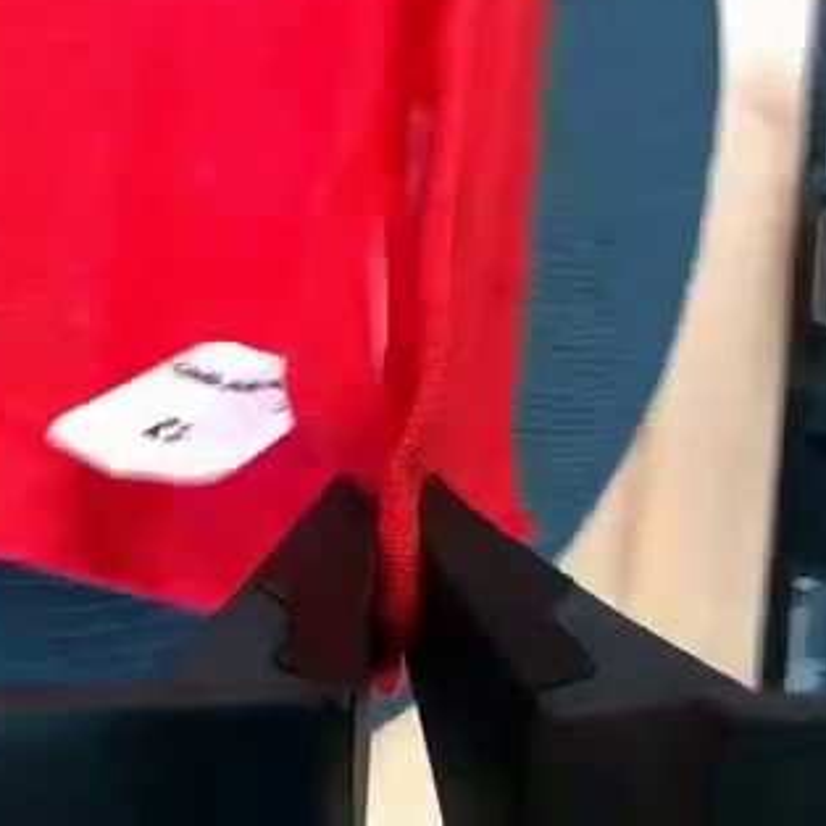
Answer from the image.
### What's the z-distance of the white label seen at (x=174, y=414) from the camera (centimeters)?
15.4 cm

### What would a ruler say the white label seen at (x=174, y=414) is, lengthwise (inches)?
1.6 in

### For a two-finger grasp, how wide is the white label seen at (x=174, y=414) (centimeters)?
2.3 cm

